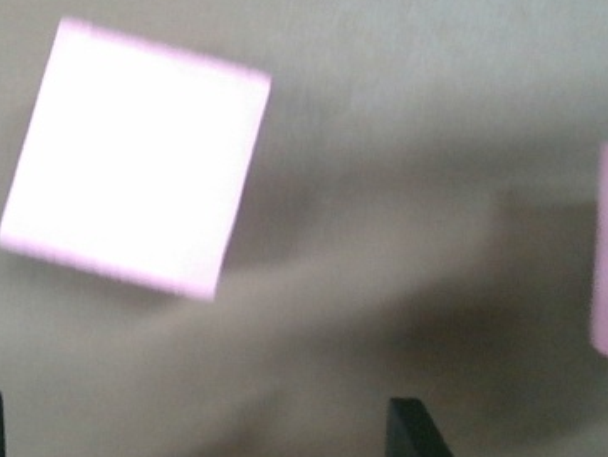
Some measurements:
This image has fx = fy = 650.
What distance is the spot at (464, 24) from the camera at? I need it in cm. 24.5 cm.
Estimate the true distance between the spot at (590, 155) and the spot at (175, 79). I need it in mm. 166 mm.
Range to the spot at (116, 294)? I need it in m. 0.228 m.
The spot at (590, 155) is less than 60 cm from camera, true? Yes.
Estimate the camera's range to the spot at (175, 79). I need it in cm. 16.8 cm.
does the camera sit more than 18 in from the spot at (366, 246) No.
